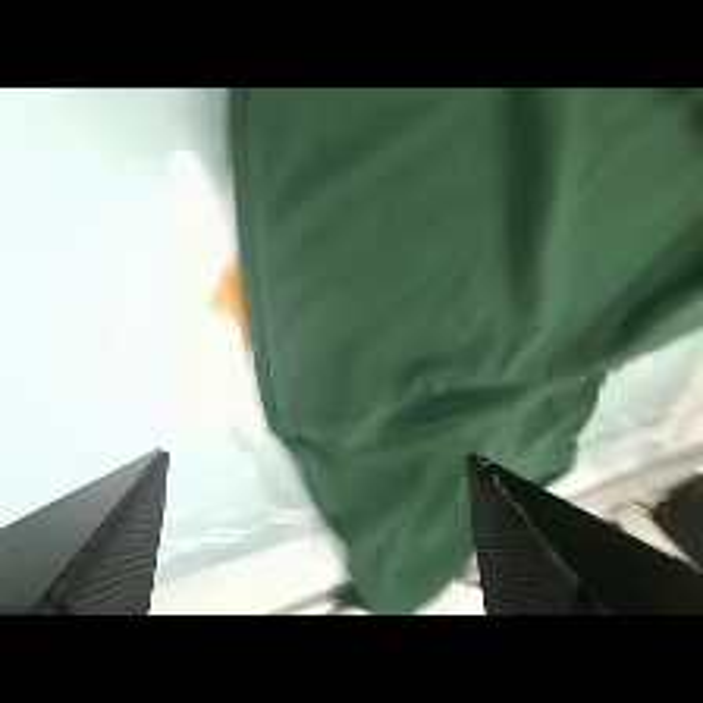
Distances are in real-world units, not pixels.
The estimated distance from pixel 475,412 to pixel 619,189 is 127mm.
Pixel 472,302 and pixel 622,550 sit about 254mm from each other.
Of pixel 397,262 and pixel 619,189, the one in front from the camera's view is pixel 397,262.
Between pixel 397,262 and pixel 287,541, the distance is 136mm.
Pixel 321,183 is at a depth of 240mm.
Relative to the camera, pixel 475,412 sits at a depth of 378mm.
